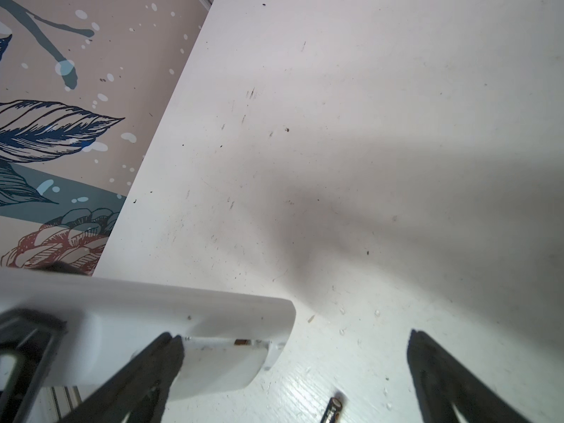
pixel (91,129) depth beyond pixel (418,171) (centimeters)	27.8
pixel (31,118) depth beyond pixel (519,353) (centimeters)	27.6
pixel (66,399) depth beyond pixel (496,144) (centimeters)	23.8
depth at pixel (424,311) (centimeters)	16.2
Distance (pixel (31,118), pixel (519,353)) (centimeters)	65.0
